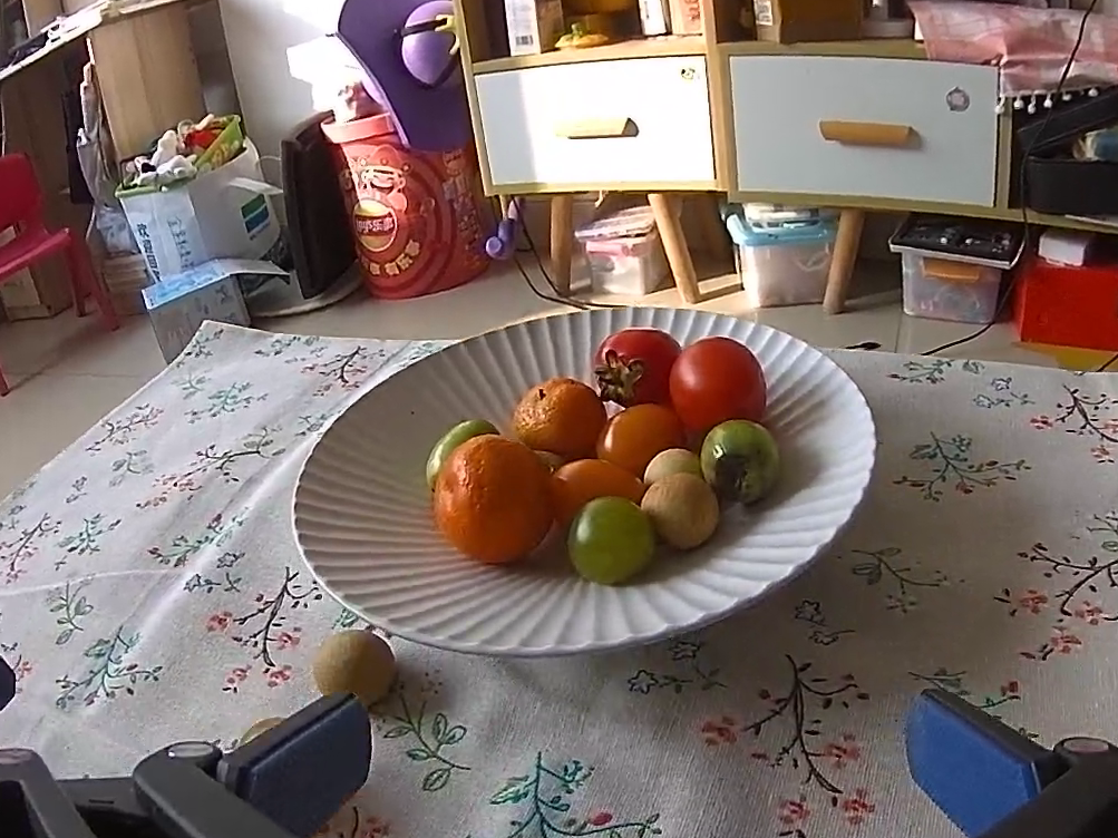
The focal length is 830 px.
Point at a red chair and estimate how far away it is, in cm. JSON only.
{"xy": [5, 237], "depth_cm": 149.5}
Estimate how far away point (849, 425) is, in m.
0.281
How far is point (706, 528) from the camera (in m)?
0.264
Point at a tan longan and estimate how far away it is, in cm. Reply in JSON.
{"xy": [355, 665], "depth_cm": 24.4}
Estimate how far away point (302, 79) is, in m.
1.472
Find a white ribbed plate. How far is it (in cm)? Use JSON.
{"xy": [378, 527], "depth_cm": 28.2}
